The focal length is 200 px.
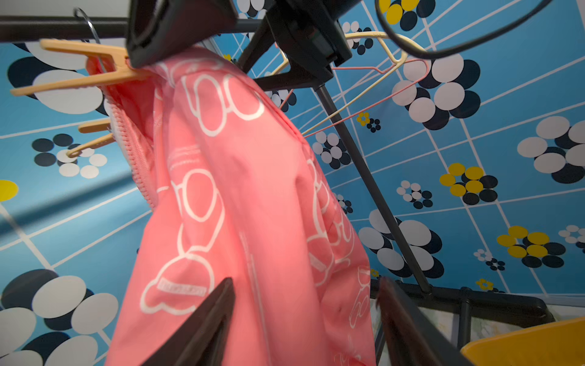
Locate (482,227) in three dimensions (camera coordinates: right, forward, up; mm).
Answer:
(390, 444, -113)

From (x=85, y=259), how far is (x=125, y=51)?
0.424 metres

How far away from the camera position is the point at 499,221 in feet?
1.379

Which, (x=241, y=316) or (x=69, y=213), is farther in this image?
(x=69, y=213)

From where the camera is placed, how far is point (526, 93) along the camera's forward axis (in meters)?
0.322

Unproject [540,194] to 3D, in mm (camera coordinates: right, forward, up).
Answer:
(426, 366, -39)

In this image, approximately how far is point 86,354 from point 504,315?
2.425 feet

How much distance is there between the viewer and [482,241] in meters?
0.456

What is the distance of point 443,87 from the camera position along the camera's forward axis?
1.238 ft

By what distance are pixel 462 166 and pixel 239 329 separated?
48.5 cm

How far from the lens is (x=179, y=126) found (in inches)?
4.50

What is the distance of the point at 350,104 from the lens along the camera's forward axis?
48.8cm

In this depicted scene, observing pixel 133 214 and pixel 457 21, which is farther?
pixel 133 214

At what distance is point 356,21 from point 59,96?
0.598 m

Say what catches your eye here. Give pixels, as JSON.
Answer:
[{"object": "pink jacket", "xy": [253, 190]}]

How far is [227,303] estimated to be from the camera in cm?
8.7

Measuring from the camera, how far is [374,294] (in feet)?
1.948

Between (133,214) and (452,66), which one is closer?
(452,66)
